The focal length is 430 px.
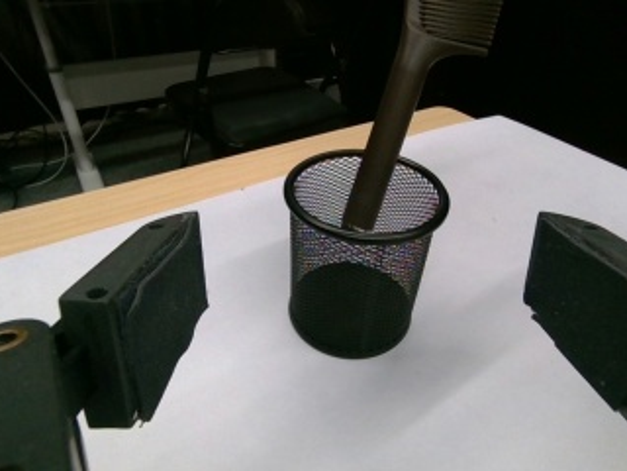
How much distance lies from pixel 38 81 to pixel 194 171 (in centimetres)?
149.7

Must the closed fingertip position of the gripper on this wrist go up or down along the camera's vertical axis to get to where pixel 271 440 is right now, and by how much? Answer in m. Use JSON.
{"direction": "down", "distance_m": 0.104}

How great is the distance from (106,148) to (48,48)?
0.484 m

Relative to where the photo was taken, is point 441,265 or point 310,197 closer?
point 310,197

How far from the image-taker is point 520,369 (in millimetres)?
257

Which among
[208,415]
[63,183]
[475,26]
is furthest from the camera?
[63,183]

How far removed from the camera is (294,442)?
0.725 feet

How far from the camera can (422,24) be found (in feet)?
0.693

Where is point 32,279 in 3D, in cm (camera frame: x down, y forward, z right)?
(3.1, 30.7, -19.5)

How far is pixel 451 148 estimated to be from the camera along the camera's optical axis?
0.488 m

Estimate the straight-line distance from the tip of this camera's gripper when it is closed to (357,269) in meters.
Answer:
0.109

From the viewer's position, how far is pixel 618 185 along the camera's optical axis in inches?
17.31

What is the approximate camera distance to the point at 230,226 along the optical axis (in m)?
0.362

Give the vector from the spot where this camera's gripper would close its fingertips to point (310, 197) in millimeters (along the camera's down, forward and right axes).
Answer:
(-26, 154, -18)

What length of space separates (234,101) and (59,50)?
986 mm

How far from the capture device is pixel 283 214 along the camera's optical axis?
0.374 meters

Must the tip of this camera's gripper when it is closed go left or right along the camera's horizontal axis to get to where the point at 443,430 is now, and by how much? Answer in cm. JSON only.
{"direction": "right", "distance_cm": 5.4}

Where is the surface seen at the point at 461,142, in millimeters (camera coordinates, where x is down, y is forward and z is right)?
(-112, 502, 178)

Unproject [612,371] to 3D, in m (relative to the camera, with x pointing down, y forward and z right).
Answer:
(0.024, 0.072, 0.053)

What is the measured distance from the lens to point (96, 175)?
151.1 cm

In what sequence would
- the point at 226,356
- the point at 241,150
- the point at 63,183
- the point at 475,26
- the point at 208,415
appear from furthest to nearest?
the point at 63,183, the point at 241,150, the point at 226,356, the point at 208,415, the point at 475,26

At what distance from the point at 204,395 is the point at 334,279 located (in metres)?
0.098

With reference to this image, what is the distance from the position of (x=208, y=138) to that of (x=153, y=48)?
3.117ft

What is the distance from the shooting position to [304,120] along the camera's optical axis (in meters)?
1.090

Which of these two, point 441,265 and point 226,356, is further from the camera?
point 441,265

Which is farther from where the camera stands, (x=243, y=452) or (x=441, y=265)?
(x=441, y=265)

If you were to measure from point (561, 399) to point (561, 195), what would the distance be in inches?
9.84
